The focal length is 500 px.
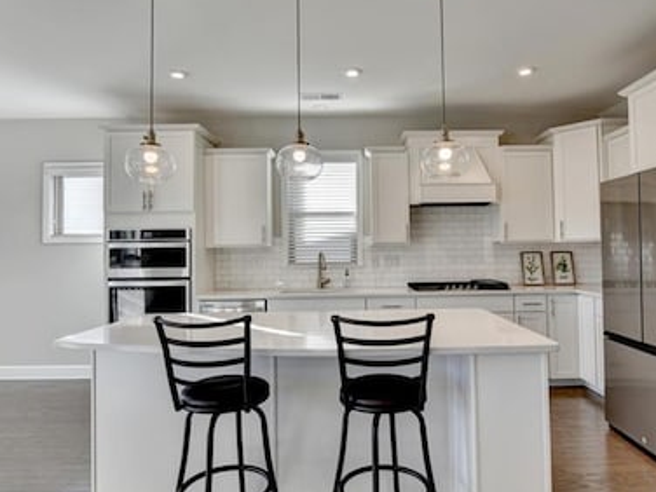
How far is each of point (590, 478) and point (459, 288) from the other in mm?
2132

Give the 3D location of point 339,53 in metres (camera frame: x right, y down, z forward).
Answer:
(0.09, -1.37, 3.53)

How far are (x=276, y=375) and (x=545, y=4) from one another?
8.38 ft

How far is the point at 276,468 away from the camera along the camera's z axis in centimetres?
253

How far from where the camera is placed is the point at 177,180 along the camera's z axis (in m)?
4.64

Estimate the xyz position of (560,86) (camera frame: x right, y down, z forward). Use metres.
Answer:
(2.03, -1.39, 4.17)

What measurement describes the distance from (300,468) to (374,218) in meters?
2.73

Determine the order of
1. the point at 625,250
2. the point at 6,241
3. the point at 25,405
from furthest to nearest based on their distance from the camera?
the point at 6,241
the point at 25,405
the point at 625,250

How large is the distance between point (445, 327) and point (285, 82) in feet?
8.54

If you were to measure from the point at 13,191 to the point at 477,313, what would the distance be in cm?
494

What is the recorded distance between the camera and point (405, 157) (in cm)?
479

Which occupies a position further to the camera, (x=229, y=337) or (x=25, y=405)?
(x=25, y=405)

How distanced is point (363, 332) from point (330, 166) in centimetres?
297

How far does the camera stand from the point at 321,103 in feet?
15.4

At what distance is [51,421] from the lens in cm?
406

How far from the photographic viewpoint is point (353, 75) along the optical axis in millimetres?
3978

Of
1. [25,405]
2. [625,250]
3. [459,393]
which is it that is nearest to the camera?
[459,393]

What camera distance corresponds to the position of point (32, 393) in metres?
4.87

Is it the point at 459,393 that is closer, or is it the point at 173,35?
the point at 459,393

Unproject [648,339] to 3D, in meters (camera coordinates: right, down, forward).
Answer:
(1.95, 0.57, 2.90)

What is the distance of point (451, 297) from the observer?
4450 mm

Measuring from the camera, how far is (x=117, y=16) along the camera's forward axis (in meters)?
3.04

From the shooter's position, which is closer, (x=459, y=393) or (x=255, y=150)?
(x=459, y=393)
